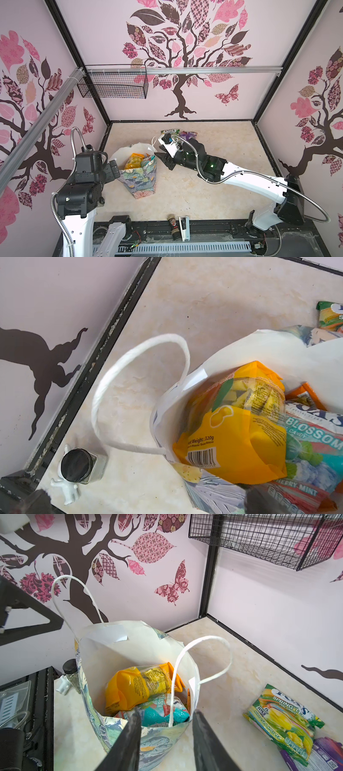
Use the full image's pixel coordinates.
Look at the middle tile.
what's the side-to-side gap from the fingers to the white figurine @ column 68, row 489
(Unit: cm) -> left by 13.3 cm
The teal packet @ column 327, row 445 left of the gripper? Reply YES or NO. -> NO
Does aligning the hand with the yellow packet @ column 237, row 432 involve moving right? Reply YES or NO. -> YES
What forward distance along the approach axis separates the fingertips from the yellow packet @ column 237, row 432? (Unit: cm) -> 10.8 cm
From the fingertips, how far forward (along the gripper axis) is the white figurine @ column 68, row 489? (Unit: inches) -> 7.2 in
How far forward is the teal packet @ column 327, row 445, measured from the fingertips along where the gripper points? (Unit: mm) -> 101 mm
